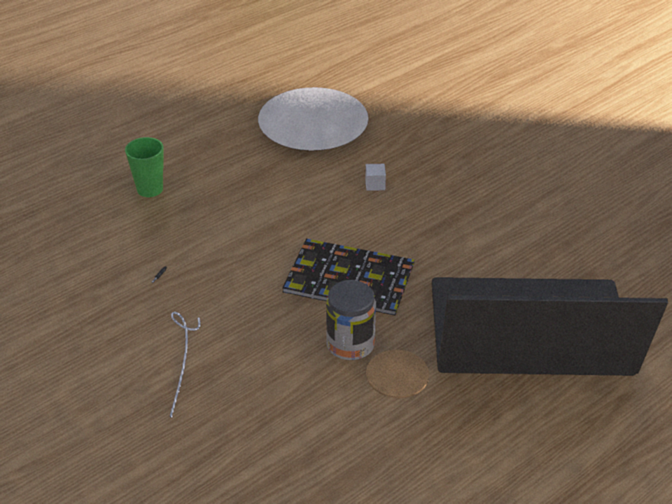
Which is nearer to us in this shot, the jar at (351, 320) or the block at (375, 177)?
jar

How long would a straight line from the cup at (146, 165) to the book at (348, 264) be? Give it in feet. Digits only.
1.4

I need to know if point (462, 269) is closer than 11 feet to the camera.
yes

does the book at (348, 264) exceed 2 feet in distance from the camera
yes

